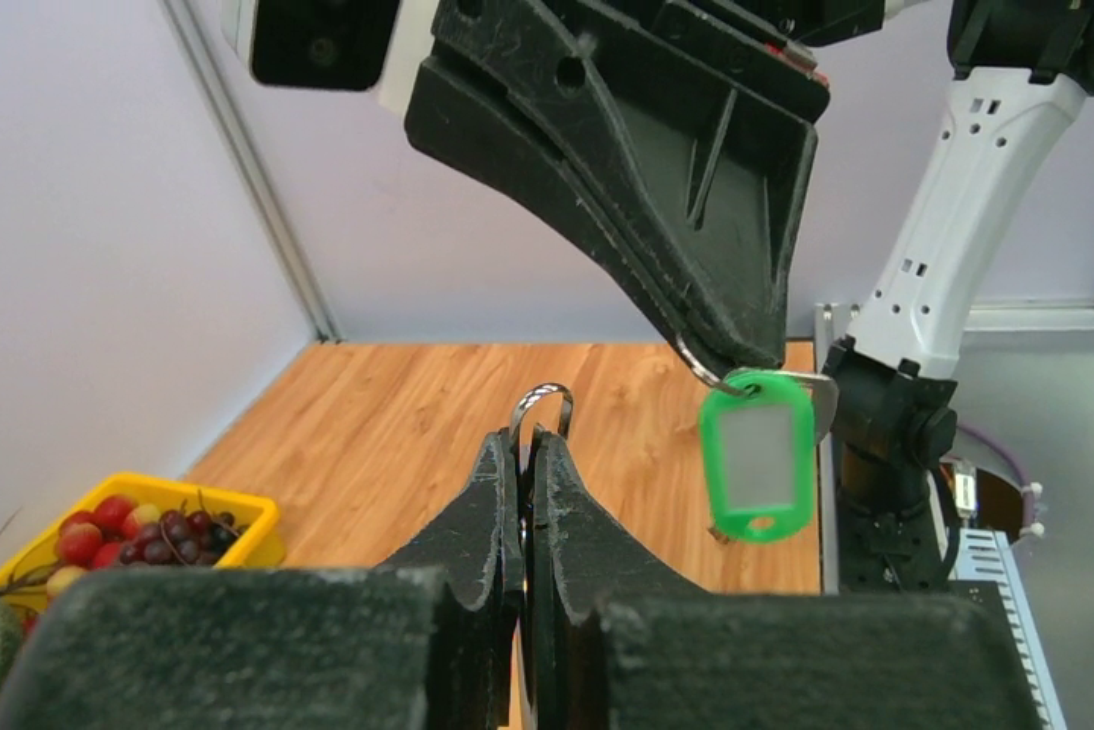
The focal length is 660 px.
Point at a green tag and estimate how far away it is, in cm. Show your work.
Location: (755, 425)
Opposite edges: (704, 462), (813, 450)
Apparent span = √((813 - 704)² + (462 - 450)²) = 110 px
True span ≈ 2.1 cm
Distance from the camera = focal length × true span / apparent span = 660 × 2.1 / 110 = 12.6 cm
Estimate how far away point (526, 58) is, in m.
0.157
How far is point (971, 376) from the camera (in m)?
0.644
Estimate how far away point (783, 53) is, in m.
0.170
